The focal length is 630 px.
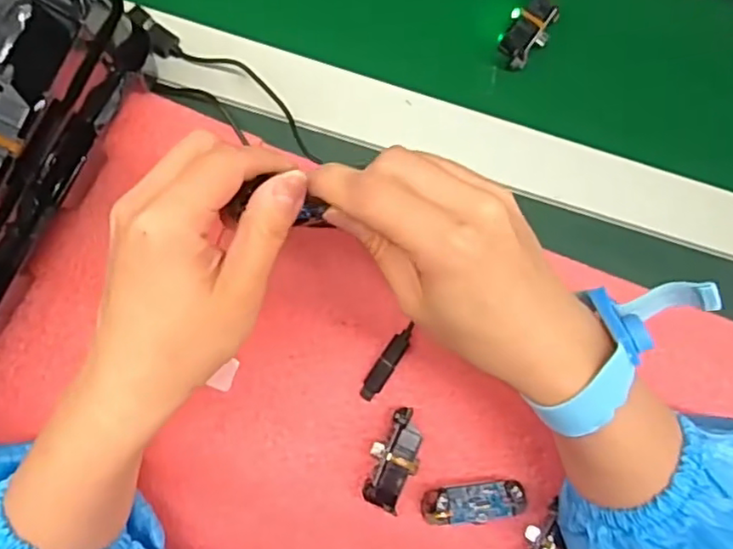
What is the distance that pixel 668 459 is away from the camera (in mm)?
283

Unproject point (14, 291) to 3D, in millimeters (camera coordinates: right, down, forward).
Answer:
(-195, 10, 351)

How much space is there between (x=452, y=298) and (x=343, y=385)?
0.148 m

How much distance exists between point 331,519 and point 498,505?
0.093 meters

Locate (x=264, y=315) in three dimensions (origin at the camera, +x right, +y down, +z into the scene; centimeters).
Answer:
(-5.8, 2.3, 36.0)

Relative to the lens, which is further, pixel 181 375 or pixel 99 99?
pixel 99 99

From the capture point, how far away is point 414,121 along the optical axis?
0.397 meters

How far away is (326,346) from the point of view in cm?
36.6

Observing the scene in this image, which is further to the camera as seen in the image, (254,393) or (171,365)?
(254,393)

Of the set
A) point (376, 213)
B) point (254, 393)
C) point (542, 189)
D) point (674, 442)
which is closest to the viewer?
point (376, 213)

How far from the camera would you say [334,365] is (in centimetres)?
36.6

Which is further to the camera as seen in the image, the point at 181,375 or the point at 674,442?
the point at 674,442

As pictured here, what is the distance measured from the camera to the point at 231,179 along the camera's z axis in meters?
0.240

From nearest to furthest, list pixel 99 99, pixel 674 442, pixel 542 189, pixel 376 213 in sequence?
pixel 376 213
pixel 674 442
pixel 99 99
pixel 542 189

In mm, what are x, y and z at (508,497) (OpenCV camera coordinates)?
(78, 124, 351)

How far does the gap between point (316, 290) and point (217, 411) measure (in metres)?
0.088

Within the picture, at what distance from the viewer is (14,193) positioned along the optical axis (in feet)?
0.932

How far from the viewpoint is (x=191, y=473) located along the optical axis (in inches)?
13.83

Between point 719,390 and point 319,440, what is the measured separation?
24.6 centimetres

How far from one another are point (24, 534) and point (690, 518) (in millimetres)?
276

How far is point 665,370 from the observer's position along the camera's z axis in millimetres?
385

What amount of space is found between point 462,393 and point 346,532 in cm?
10.2

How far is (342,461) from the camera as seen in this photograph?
1.180 ft
